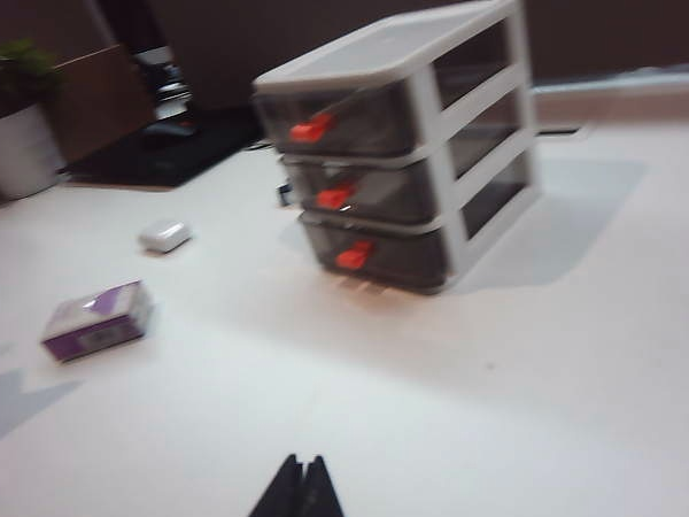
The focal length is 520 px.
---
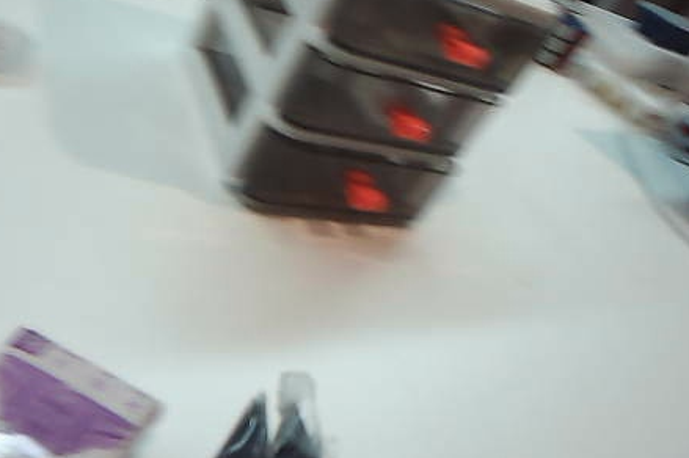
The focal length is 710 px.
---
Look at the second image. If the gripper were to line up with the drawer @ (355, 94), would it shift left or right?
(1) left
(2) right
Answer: (2)
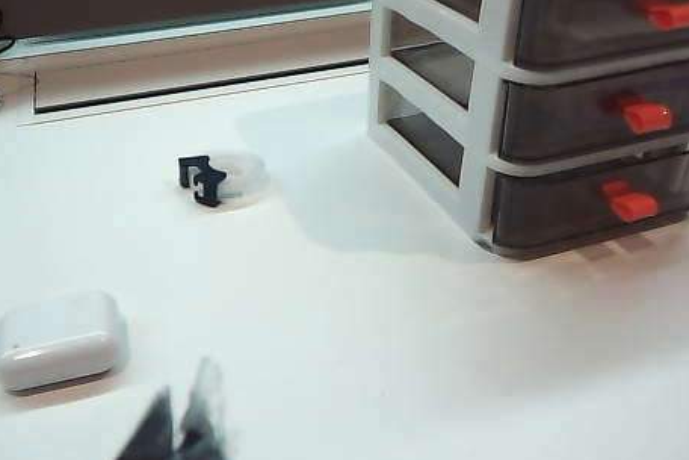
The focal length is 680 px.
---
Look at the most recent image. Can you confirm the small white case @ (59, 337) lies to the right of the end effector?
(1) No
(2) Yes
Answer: (1)
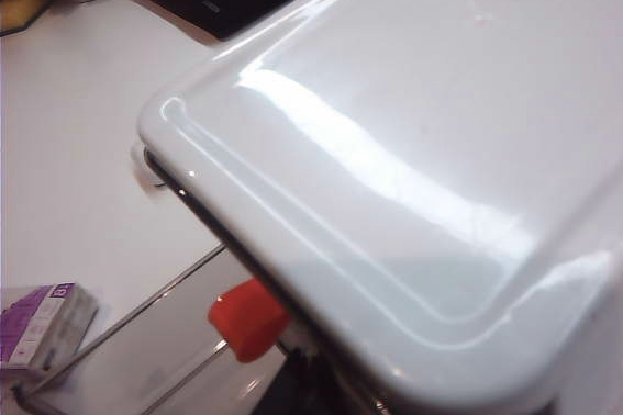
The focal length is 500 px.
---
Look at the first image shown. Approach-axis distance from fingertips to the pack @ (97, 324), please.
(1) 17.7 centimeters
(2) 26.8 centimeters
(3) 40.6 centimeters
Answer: (2)
